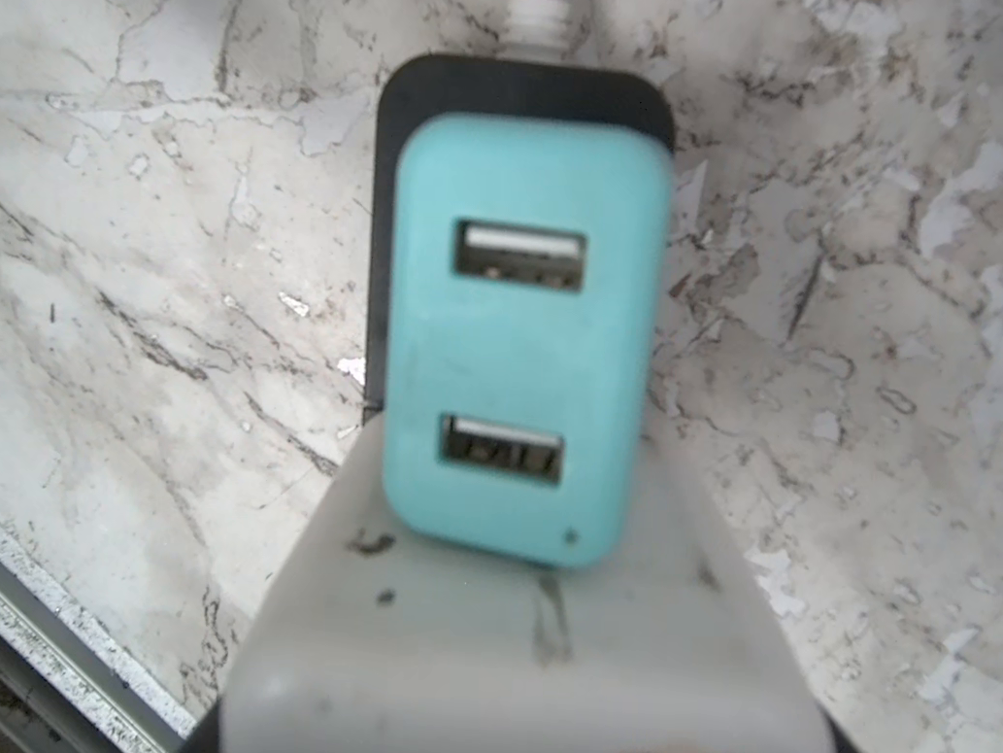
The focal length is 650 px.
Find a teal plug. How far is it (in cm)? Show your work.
Pixel: (528, 202)
Edges: (389, 327), (650, 351)
Span in the image = √((650 − 389)² + (351 − 327)²) = 262 px
Actual span ≈ 2.6 cm
Distance from the camera = focal length × actual span ÷ span in the image = 650 × 2.6 ÷ 262 = 6.5 cm
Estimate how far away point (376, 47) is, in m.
0.14
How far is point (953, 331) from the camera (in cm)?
13.6
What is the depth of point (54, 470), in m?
0.17
